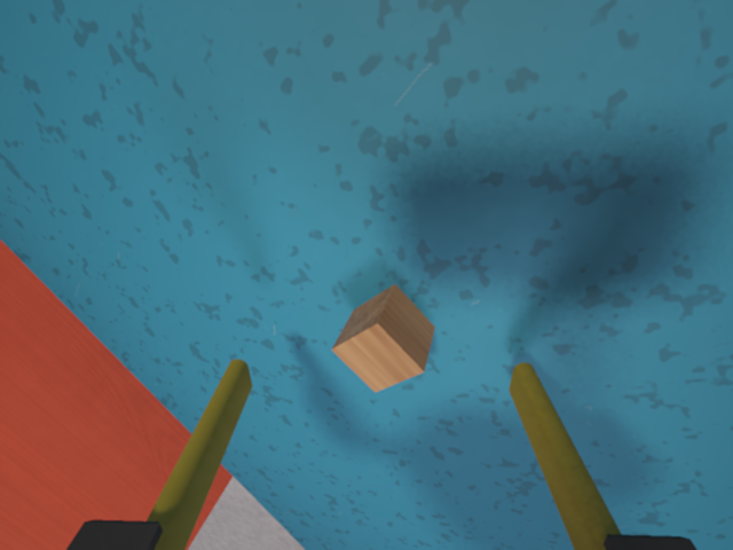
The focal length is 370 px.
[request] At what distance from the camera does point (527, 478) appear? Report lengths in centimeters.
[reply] 17.9 cm
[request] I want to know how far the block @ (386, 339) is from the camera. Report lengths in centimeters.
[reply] 12.5 cm
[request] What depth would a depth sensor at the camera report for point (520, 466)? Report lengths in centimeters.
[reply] 17.6 cm
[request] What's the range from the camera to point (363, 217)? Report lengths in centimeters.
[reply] 13.1 cm
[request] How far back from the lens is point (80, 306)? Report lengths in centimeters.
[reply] 22.1 cm
